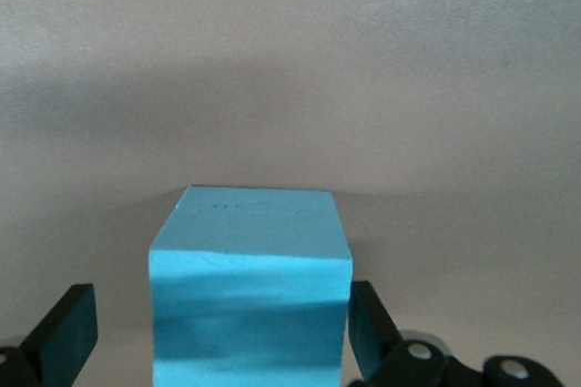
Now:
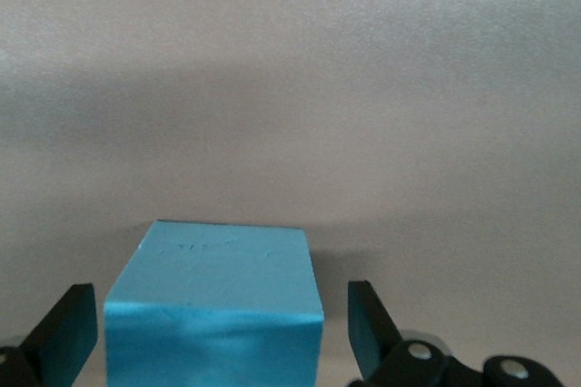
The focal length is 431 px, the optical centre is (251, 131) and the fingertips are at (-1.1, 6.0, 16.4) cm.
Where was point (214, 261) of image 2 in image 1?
[247, 217]
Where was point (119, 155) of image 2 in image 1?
[145, 137]
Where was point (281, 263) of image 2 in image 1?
[310, 218]
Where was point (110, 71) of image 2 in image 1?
[126, 65]
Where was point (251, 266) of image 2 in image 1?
[282, 222]
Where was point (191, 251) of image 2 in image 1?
[225, 209]
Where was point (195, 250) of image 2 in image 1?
[229, 209]
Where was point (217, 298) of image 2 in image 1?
[252, 247]
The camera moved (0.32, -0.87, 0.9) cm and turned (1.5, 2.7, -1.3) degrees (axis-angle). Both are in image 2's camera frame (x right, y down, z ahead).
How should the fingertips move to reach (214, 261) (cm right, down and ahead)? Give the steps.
Same point in image 1: (247, 217)
Lens distortion: small
Without the rotation = (247, 217) rotated by (-1.5, -2.7, 1.3) degrees = (224, 229)
Shift in y = 229 - 261 = -32 px
Pixels from centre = 229 - 131 = 98 px
Depth = (focal length * move down - pixels from centre * move ahead) / shift = (431 * (-0.87) - 98 * 0.9) / (-32) = (-374.97 - 88.2) / (-32) = -463.17 / (-32) = 14.5 cm
Right of the camera = (x - centre x) * depth / focal length = (214 - 251) * 14.5 / 431 = -1.2 cm
Down from the camera = (y - centre y) * depth / focal length = (261 - 131) * 14.5 / 431 = 4.4 cm
From the fingertips = (right, down, depth) - fingertips = (-1.2, 4.4, 14.5) - (-1.1, 6.0, 16.4) = (-0.1, -1.6, -1.9) cm
Between the fingers? maybe
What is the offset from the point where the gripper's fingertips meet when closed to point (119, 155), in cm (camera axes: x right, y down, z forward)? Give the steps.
Same point in image 1: (145, 137)
Lens distortion: small
Without the rotation = (145, 137) rotated by (-1.5, -2.7, 1.3) degrees = (123, 146)
Shift in y = 146 - 155 = -9 px, too small to triangulate
Estimated depth ≈ 16.7 cm
Right of the camera = (x - centre x) * depth / focal length = (119 - 251) * 16.7 / 431 = -5.1 cm
Down from the camera = (y - centre y) * depth / focal length = (155 - 131) * 16.7 / 431 = 0.9 cm
From the fingertips = (right, down, depth) - fingertips = (-5.1, 0.9, 16.7) - (-1.1, 6.0, 16.4) = (-4.0, -5.1, 0.3) cm
Between the fingers? no
